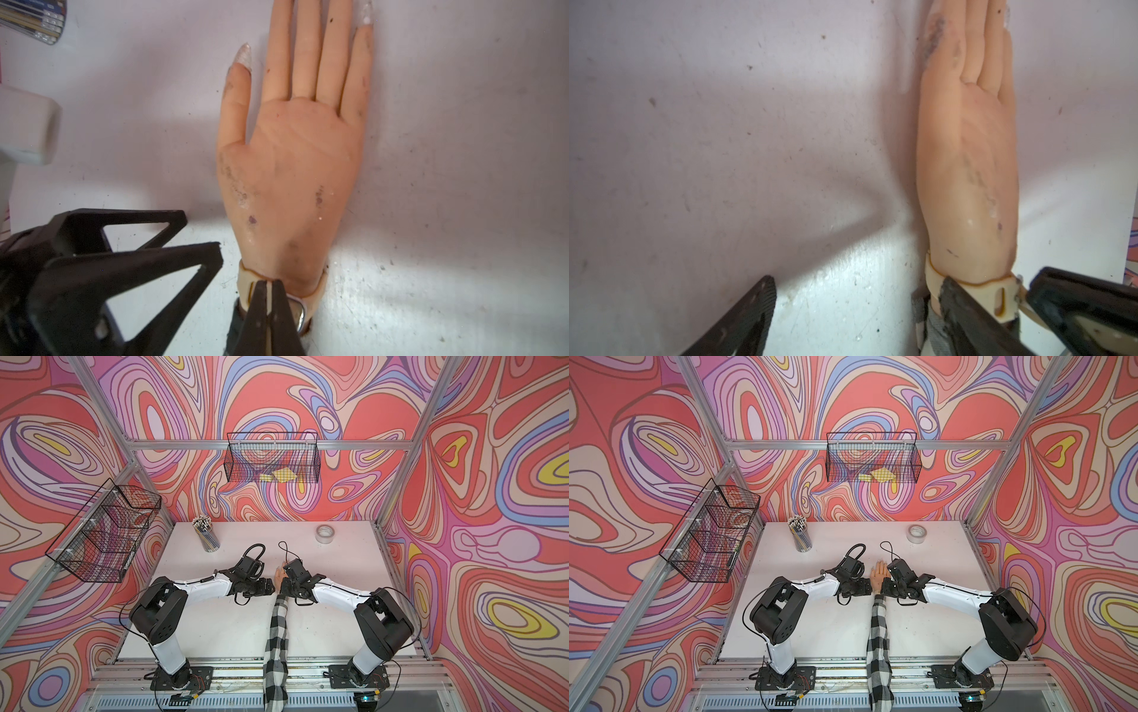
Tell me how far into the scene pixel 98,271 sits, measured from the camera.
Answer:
8.6 cm
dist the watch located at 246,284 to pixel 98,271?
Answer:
7.1 cm
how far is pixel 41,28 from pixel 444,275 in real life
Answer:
51.1 cm
